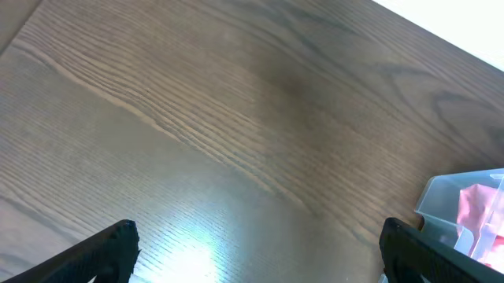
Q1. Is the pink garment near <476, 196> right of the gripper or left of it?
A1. Right

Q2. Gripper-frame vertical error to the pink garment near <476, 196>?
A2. Down: 13.5 centimeters

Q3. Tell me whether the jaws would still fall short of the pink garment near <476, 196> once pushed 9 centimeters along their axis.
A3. Yes

